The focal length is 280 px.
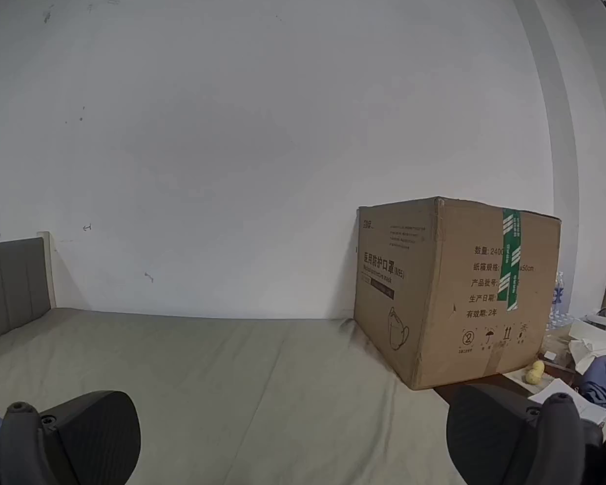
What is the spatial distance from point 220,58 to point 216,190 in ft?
2.107

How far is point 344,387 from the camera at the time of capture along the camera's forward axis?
2.132ft

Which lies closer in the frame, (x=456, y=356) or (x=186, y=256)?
(x=456, y=356)

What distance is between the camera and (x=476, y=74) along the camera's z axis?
49.07 inches

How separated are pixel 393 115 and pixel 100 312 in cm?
166.6

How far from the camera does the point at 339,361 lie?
802 millimetres

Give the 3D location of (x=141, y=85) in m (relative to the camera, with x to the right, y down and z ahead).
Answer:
(-0.752, -0.762, 1.043)

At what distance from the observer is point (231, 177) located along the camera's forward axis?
113.8 cm

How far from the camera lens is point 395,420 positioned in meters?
0.506

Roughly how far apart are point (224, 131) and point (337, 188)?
55.1cm

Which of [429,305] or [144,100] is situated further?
[144,100]

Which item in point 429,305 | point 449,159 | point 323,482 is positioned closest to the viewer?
point 323,482

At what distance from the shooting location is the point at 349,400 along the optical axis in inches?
23.30

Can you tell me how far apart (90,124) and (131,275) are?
0.784 m

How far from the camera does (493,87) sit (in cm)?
126.7

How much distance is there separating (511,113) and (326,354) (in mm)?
1736

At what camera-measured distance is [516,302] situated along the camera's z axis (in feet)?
2.127

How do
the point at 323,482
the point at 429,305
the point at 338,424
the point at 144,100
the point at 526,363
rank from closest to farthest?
the point at 323,482 → the point at 338,424 → the point at 429,305 → the point at 526,363 → the point at 144,100

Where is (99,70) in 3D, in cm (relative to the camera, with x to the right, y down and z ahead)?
(-102.3, -91.0, 99.5)

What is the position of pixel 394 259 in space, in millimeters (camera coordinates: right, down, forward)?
(285, 50, 834)

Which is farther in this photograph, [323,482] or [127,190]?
[127,190]

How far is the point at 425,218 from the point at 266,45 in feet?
3.564

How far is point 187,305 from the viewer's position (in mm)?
1143
